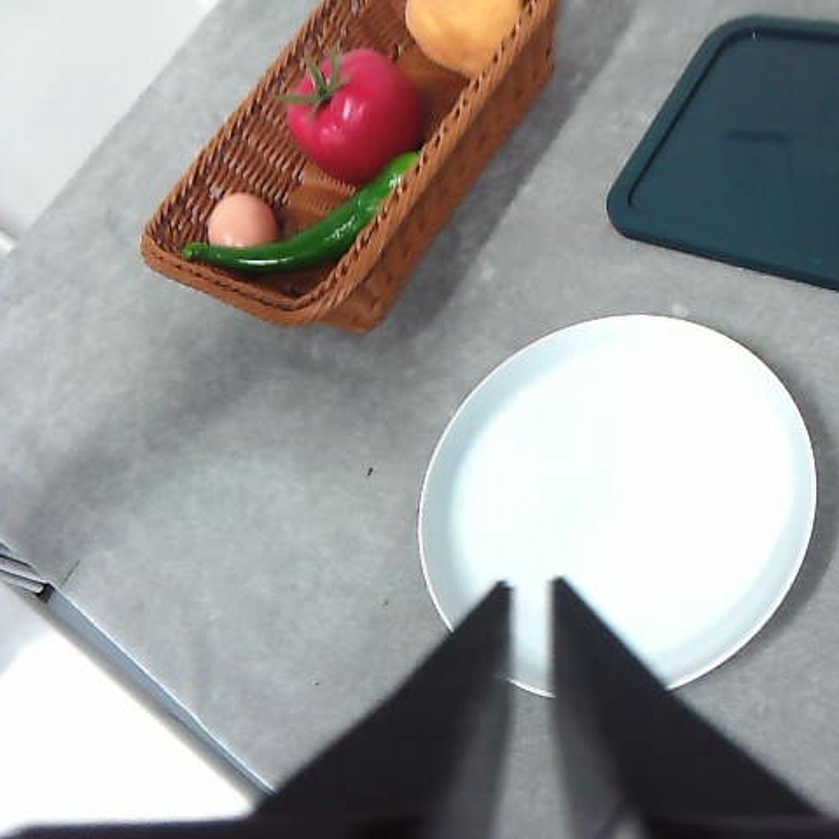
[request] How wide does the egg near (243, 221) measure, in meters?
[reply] 0.045 meters
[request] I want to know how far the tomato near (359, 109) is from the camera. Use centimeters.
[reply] 49.0 centimeters
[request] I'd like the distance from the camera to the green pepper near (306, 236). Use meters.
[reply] 0.498 meters
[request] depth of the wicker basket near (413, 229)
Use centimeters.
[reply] 47.3 centimeters
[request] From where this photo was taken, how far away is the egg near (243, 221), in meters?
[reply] 0.540 meters
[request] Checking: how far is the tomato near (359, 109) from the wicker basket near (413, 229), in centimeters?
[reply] 8.8 centimeters
